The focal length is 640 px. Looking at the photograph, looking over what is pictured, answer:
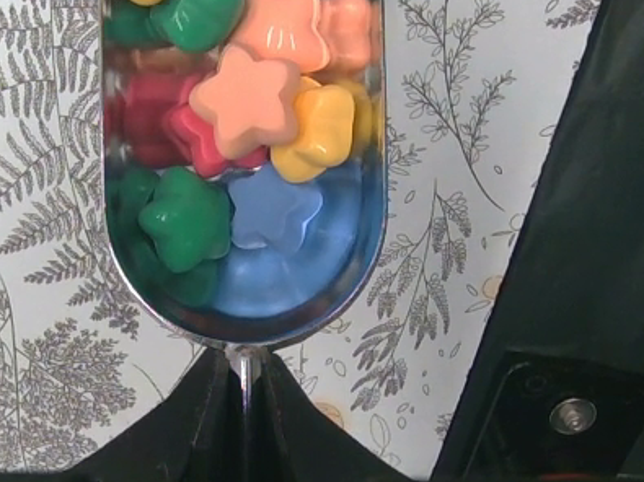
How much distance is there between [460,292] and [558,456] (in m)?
0.102

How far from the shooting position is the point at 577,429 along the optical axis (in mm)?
301

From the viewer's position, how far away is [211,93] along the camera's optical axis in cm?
12.9

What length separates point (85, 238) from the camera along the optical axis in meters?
0.257

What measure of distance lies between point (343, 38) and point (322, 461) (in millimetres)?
88

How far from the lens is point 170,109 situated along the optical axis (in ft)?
0.431

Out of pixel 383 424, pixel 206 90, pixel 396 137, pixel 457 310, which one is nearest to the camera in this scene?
pixel 206 90

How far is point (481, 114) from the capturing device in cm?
24.4

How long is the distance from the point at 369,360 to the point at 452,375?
3.8 centimetres

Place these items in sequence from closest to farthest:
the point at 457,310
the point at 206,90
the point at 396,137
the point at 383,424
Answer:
the point at 206,90
the point at 396,137
the point at 457,310
the point at 383,424

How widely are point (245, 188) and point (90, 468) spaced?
0.073m

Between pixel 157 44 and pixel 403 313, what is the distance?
174 millimetres

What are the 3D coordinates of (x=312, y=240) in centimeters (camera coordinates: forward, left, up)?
(13.6, 0.2, 0.0)

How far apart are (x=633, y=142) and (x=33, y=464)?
1.002 feet

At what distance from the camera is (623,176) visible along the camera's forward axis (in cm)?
25.5

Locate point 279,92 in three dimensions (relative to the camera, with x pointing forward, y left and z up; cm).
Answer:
(12.8, 0.9, 2.9)

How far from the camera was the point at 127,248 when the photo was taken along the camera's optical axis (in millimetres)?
128

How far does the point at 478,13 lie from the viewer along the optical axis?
23.0cm

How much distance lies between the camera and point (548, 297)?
0.275 metres

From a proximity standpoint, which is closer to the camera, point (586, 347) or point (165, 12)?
point (165, 12)

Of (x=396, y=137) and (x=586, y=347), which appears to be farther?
(x=586, y=347)

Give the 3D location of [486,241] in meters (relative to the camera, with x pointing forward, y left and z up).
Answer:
(0.264, -0.065, -0.001)

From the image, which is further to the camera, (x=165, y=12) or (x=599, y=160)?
(x=599, y=160)
